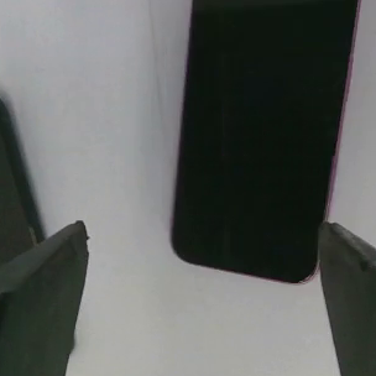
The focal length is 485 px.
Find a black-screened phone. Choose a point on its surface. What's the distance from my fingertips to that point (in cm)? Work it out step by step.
Where the fingertips would meet: at (202, 236), depth ≈ 14.9 cm
Black-screened phone: at (266, 107), depth ≈ 21.1 cm
Forward = object depth − fingertip depth = 21.1 − 14.9 = 6.2 cm
Right of the fingertips ≈ 2.7 cm
Down from the fingertips ≈ -4.9 cm
Straight-line distance = √(forward² + right² + down²) = √(6.2² + 2.7² + (-4.9)²) = 8.4 cm
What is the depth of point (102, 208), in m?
0.240
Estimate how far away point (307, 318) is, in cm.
22.6
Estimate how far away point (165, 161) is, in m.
0.228
